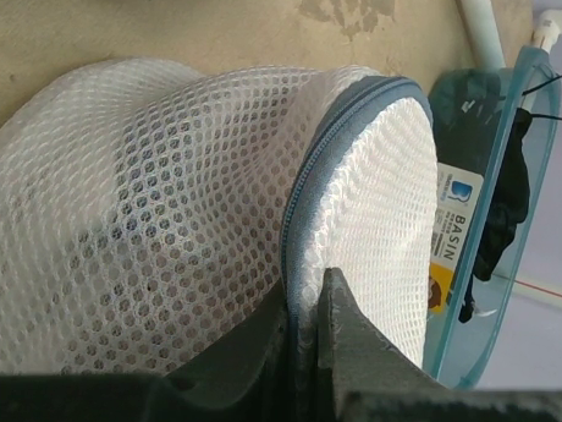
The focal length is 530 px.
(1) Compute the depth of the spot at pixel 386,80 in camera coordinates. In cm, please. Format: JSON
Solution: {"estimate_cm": 14.6}
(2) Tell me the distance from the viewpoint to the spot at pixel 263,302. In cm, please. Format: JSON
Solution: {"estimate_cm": 11.9}
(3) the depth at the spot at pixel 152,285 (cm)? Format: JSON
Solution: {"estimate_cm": 13.6}
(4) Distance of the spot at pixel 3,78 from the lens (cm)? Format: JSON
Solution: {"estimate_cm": 18.1}
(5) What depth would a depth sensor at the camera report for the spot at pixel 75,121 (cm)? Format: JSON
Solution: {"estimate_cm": 16.8}
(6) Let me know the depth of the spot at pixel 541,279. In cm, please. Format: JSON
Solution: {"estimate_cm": 72.8}
